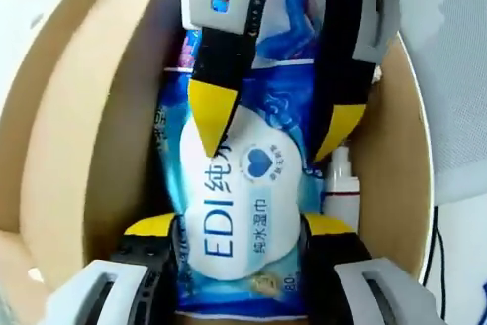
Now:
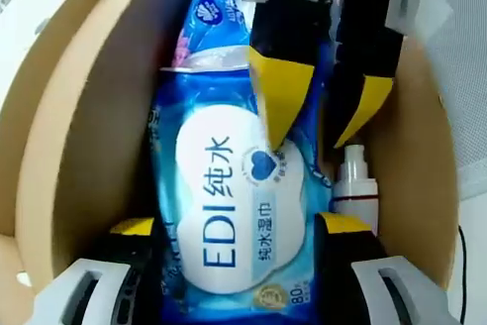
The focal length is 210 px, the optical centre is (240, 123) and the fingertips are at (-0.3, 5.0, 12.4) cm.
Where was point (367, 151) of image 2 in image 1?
[352, 151]
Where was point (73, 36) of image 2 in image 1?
[75, 32]
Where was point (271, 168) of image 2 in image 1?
[267, 166]
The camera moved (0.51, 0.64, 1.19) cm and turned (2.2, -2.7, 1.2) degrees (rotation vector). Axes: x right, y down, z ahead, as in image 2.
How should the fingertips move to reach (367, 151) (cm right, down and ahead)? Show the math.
Same point in image 1: (352, 151)
Lens distortion: too large to triangulate
Depth: about 13.0 cm
Right of the camera: about 9.1 cm
Down from the camera: about 2.0 cm
From the fingertips = (right, down, depth) - fingertips = (9.1, 2.0, 13.0) - (-0.3, 5.0, 12.4) = (9.4, -3.0, 0.6) cm
Would the fingertips close on that exact spot? no
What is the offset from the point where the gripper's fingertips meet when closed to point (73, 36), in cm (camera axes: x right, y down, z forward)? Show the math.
Same point in image 1: (75, 32)
Lens distortion: too large to triangulate
Depth: about 15.4 cm
Right of the camera: about -17.6 cm
Down from the camera: about -9.2 cm
From the fingertips = (right, down, depth) - fingertips = (-17.6, -9.2, 15.4) - (-0.3, 5.0, 12.4) = (-17.3, -14.2, 3.0) cm
Would the fingertips close on that exact spot? no
